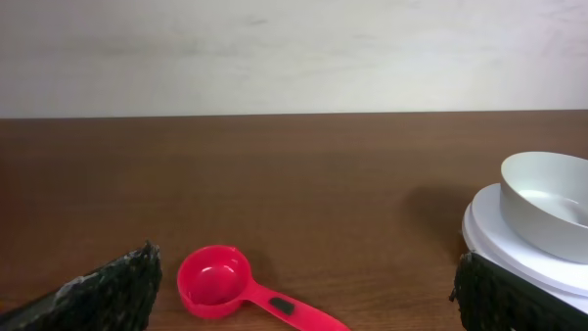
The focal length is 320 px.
Q: What is the depth gap between the gripper fingertips and the scoop located at (216,281), along the approach direction only, in inches? Reply in plain English.
A: 5 in more.
Q: Please say if the scoop located at (216,281) is on the left or right of the tool. Reply in plain English.
A: For the scoop located at (216,281), it's left.
Q: Which way, up or down in its own camera frame, should the end effector shift to point directly at the scoop located at (216,281)? Reply in plain English.
A: Down, toward the scoop located at (216,281).
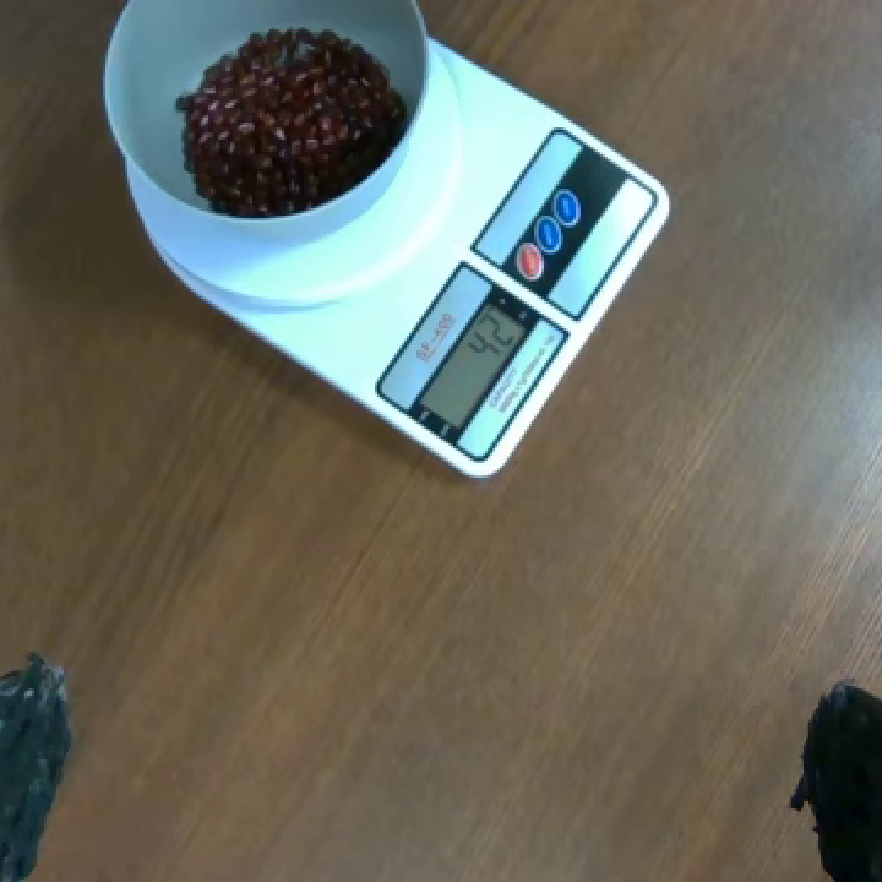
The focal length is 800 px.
Q: What is the depth gap between the gripper fingertips and the scale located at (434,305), along the approach direction only, in inches? Reply in plain English.
A: 10 in more.
Q: Please say if the bowl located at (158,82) is on the left or right of the tool. Reply in plain English.
A: For the bowl, it's left.
Q: Which way, up or down in its own camera frame, should the end effector shift to point directly at the bowl? Reply in plain English.
A: Up, toward the bowl.
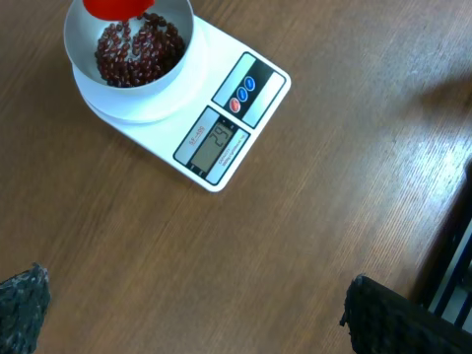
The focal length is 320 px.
Q: What is the depth gap between the gripper fingertips and the scale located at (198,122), along the approach direction only, in inches? Reply in plain English.
A: 10 in more.
Q: Please say if the display located at (220,134) is on the left or right of the tool. Reply in plain English.
A: For the display located at (220,134), it's right.
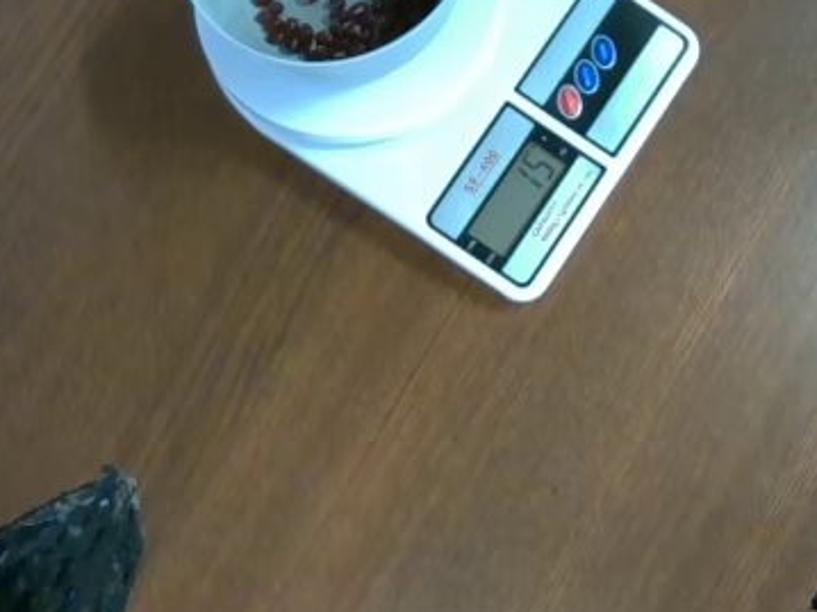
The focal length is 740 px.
Q: What is the depth gap between the gripper fingertips and the scale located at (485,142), along the approach direction only, in inches? Reply in plain English.
A: 10 in more.
Q: Please say if the grey LCD display is on the left or right of the tool. Reply in plain English.
A: For the grey LCD display, it's right.
